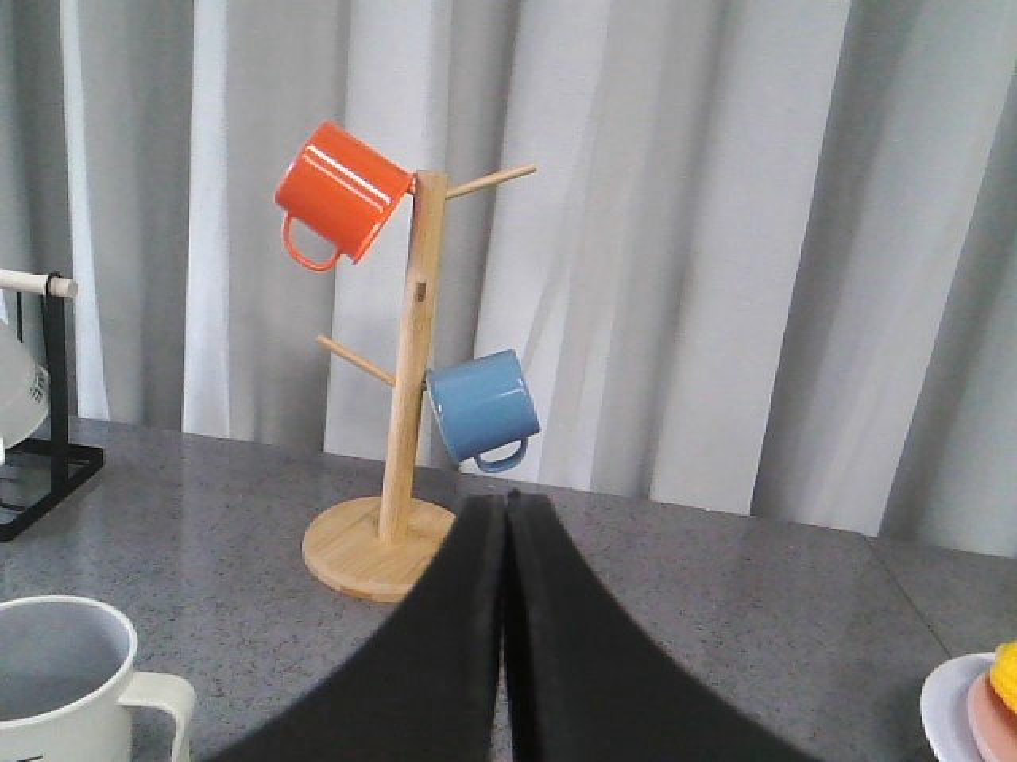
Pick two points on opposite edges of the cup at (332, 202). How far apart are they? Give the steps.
Actual size ≈ 6.8 cm
Edge pixels: (287, 172), (377, 232)
Size in the image = √((377 − 287)² + (232 − 172)²) = 108 px
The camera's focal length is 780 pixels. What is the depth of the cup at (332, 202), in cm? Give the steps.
Distance = focal length × actual size ÷ size in the image = 780 × 6.8 ÷ 108 = 49.1 cm
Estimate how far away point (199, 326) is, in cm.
71.3
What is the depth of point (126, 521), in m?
0.584
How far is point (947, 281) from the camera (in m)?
0.638
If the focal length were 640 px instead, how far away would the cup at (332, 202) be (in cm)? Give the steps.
Distance = focal length × actual size ÷ size in the image = 640 × 6.8 ÷ 108 = 40.3 cm
